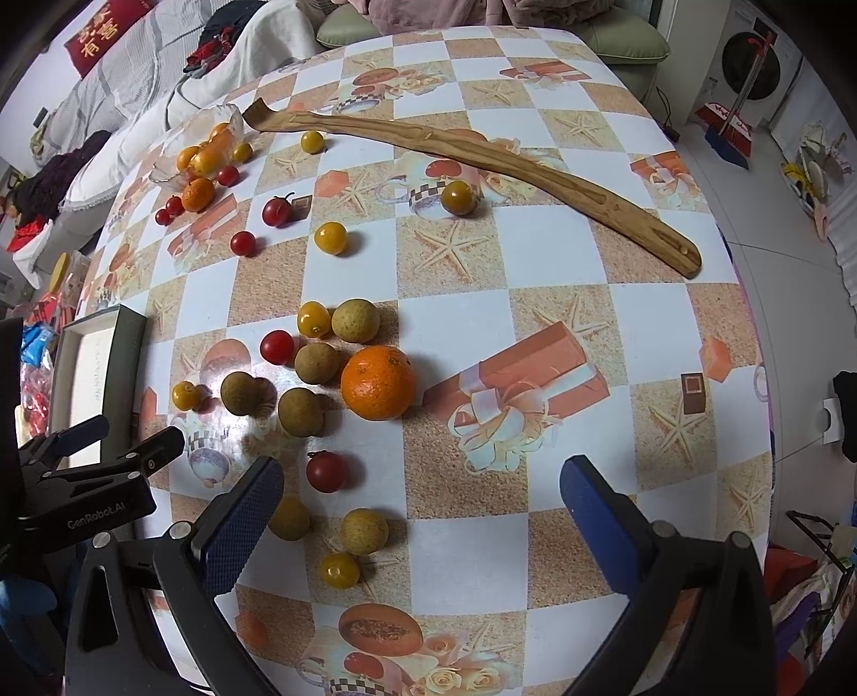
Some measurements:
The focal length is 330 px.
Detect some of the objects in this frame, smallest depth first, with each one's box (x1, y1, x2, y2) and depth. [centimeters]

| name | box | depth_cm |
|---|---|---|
| yellow cherry tomato | [320, 553, 360, 589] | 14.9 |
| orange fruit | [341, 345, 417, 421] | 15.3 |
| red cherry tomato | [306, 451, 348, 493] | 16.1 |
| wooden stick | [243, 99, 702, 278] | 17.7 |
| yellow cherry tomato | [297, 301, 332, 338] | 18.3 |
| red cherry tomato | [260, 330, 295, 365] | 18.5 |
| yellow cherry tomato | [440, 180, 478, 216] | 18.7 |
| yellow cherry tomato | [171, 381, 203, 411] | 19.0 |
| yellow cherry tomato | [314, 222, 348, 255] | 19.6 |
| red cherry tomato | [262, 196, 292, 227] | 21.2 |
| red cherry tomato | [230, 231, 255, 256] | 21.3 |
| yellow cherry tomato | [300, 131, 325, 154] | 23.0 |
| orange fruit | [181, 178, 215, 213] | 23.5 |
| red cherry tomato | [216, 165, 240, 187] | 24.3 |
| yellow cherry tomato | [233, 142, 253, 163] | 24.9 |
| red cherry tomato | [164, 196, 185, 218] | 25.5 |

